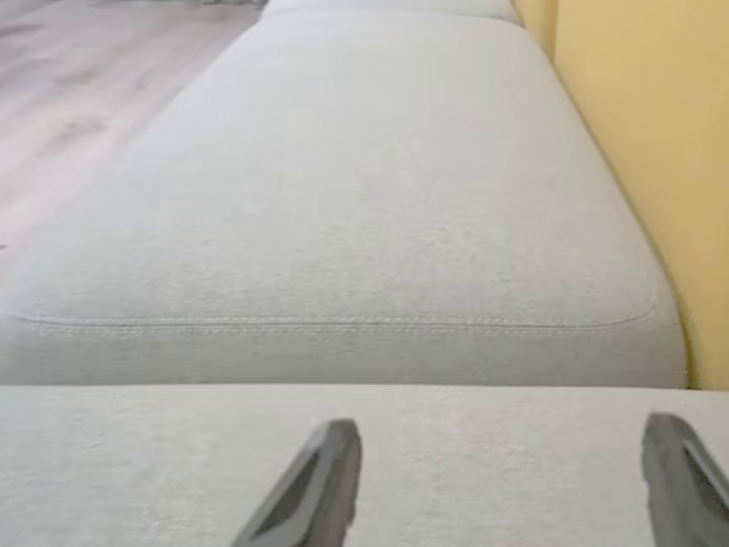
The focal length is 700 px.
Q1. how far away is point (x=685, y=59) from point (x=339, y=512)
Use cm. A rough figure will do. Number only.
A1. 64

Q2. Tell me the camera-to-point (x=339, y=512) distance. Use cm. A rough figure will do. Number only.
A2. 9

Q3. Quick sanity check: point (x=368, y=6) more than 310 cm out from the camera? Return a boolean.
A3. false

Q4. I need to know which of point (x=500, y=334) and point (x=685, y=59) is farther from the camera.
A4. point (x=685, y=59)

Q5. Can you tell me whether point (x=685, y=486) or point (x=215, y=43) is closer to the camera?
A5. point (x=685, y=486)

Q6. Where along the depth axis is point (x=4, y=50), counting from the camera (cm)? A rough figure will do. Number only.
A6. 275

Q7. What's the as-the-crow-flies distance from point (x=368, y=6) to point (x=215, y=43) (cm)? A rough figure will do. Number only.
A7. 149

